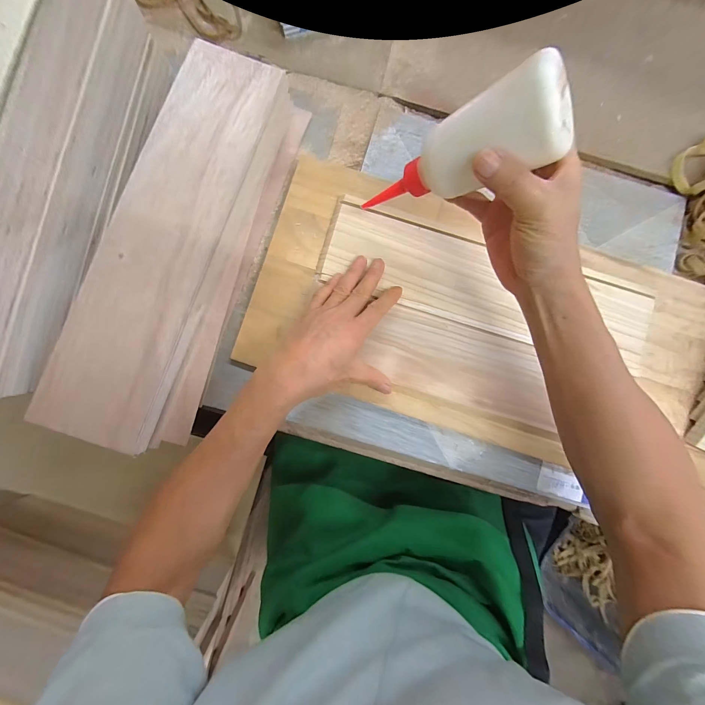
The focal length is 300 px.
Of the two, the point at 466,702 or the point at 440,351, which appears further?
the point at 440,351

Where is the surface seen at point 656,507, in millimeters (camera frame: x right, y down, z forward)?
(223, 114, 222)

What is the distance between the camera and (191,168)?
0.274 metres

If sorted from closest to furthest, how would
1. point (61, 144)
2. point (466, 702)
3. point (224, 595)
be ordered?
1. point (466, 702)
2. point (61, 144)
3. point (224, 595)

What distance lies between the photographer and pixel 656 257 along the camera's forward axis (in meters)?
0.371

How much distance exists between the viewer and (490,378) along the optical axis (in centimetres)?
33.7

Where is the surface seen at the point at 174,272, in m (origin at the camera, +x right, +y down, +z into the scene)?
(-0.156, -0.071, 0.265)

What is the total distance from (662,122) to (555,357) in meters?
0.385

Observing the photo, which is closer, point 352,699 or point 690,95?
point 352,699

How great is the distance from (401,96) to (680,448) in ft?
1.497

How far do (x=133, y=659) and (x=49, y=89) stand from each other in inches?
16.23

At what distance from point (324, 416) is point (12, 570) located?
0.479 m

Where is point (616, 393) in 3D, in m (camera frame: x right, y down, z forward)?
(0.200, 0.031, 0.230)

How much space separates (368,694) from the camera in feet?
0.669

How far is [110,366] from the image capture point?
258mm

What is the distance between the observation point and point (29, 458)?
1.970 ft

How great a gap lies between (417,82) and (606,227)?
0.964 ft

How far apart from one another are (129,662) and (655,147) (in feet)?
2.342

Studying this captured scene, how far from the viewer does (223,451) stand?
0.249m

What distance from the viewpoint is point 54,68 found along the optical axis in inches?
9.11

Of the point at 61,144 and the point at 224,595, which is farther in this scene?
the point at 224,595

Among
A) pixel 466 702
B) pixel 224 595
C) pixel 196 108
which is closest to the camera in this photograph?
pixel 466 702

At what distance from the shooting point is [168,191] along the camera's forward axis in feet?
0.885
